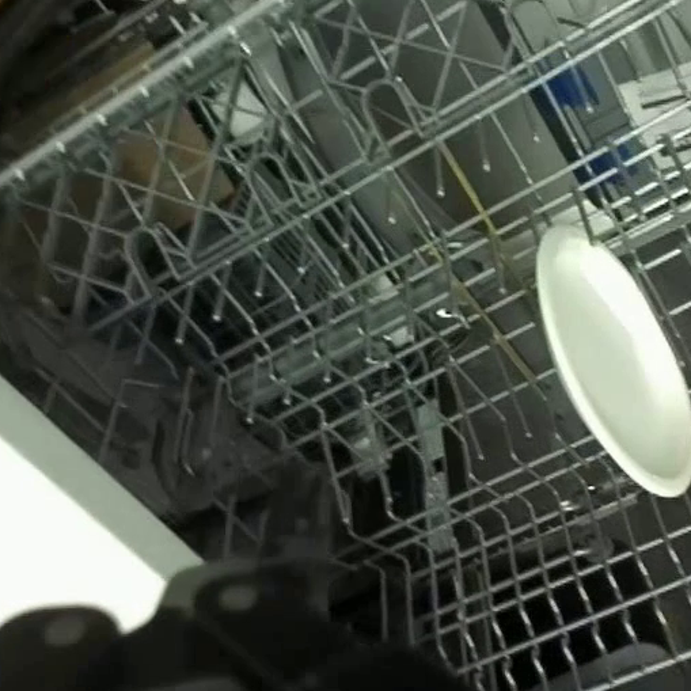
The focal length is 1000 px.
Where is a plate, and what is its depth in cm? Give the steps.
Position in the image: (618, 367)
Edge pixels: (552, 228), (678, 494)
Apparent span = √((678 - 552)² + (494 - 228)²) = 294 px
Real span ≈ 17.9 cm
Distance from the camera = focal length · real span / apparent span = 1000 · 17.9 / 294 = 60.9 cm
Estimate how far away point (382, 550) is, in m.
0.833
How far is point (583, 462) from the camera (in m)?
0.789
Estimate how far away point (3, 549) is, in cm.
41.4
